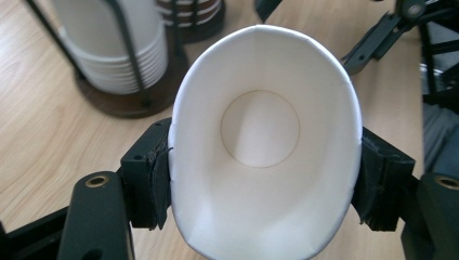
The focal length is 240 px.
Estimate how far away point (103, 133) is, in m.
0.21
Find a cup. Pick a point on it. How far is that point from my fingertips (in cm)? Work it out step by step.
Where the fingertips would meet: pixel (250, 143), depth ≈ 11.2 cm
Cup: pixel (265, 130), depth ≈ 12.6 cm
Forward = object depth - fingertip depth = 12.6 - 11.2 = 1.4 cm
Right of the fingertips ≈ 0.9 cm
Down from the fingertips ≈ -0.6 cm
Total distance = √(forward² + right² + down²) = √(1.4² + 0.9² + (-0.6)²) = 1.8 cm
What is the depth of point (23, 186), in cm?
18.0
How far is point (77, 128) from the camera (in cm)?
20.5
